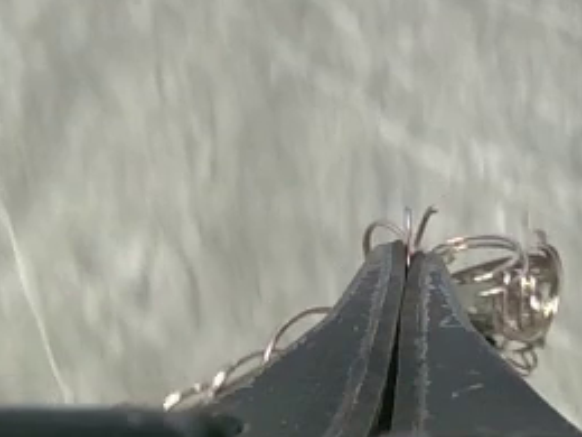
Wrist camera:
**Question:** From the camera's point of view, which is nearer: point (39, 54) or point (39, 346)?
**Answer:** point (39, 346)

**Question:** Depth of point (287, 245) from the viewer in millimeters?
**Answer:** 372

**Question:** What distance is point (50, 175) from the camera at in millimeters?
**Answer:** 378

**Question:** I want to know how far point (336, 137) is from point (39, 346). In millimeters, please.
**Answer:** 158

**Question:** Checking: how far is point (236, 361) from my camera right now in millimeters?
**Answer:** 339

